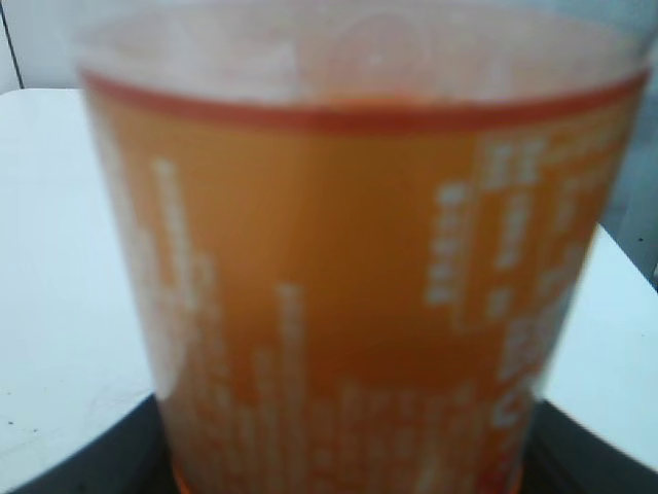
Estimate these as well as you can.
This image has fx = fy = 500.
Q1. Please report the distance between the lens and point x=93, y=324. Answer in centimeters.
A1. Around 26.6 cm

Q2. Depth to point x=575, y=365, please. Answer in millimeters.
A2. Around 249 mm

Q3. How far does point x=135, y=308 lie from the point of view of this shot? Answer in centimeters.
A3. Around 27.6 cm

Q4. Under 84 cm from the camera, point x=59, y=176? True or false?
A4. True

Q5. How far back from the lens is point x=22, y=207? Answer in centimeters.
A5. Around 37.0 cm

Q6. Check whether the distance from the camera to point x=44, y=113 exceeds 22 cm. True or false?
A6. True

